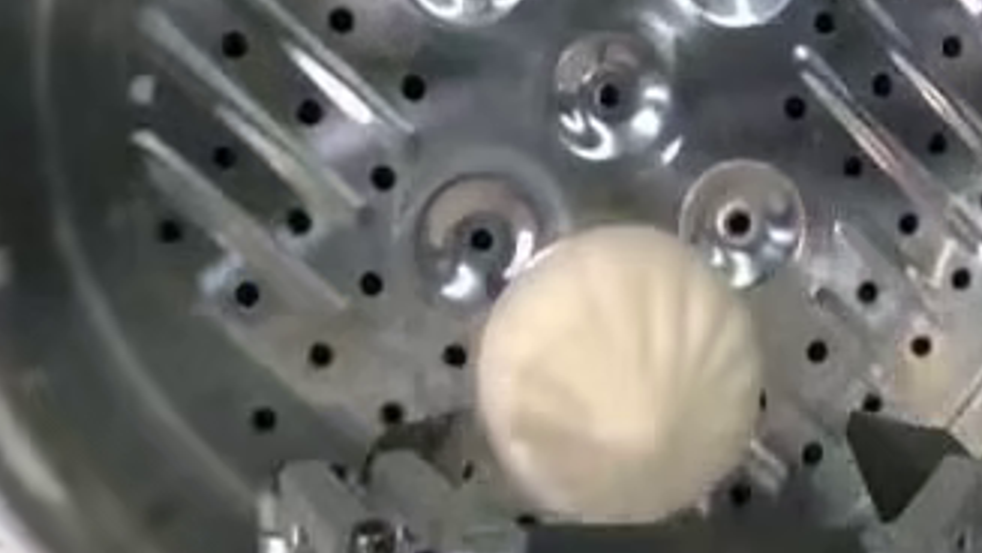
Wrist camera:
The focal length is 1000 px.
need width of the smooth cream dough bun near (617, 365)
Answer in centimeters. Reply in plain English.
The smooth cream dough bun near (617, 365) measures 7.2 cm across.
